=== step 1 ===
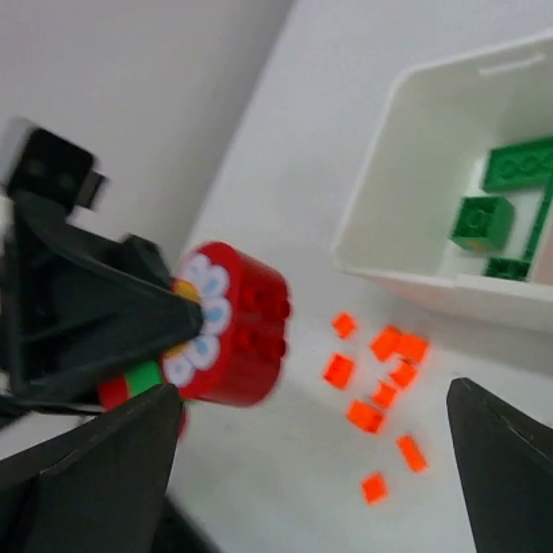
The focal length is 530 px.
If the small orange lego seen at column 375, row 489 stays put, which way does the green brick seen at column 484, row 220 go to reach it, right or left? Left.
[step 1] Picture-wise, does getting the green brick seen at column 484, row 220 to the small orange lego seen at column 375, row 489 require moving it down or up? Down.
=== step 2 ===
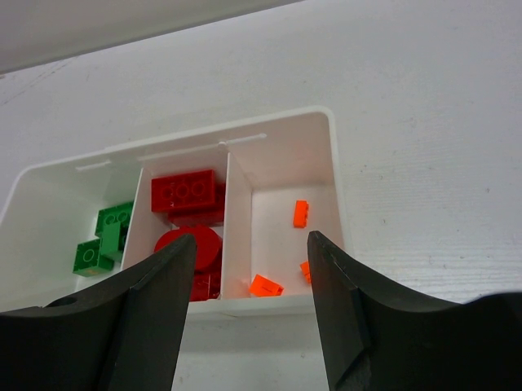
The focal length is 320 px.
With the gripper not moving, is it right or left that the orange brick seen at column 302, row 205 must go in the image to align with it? Left.
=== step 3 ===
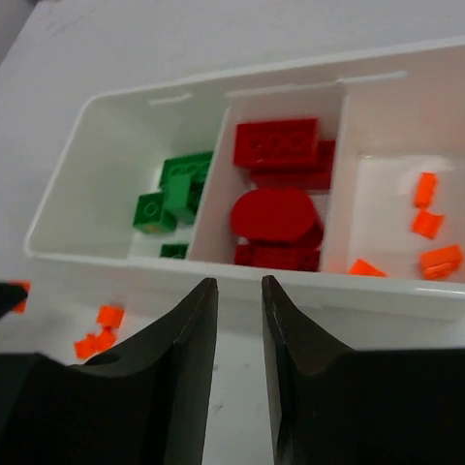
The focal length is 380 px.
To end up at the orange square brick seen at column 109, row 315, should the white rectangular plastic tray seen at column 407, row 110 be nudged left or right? Left.
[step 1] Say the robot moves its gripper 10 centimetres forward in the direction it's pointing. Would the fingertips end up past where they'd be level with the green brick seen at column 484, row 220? No.
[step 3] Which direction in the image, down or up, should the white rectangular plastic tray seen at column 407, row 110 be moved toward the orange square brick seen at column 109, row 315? Down.
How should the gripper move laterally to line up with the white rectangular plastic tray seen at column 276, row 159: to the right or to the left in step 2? Right.
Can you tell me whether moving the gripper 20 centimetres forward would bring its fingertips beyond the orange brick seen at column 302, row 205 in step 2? Yes.
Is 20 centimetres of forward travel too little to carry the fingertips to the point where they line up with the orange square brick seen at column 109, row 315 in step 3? No.
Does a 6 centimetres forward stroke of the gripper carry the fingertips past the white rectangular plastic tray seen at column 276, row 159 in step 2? No.
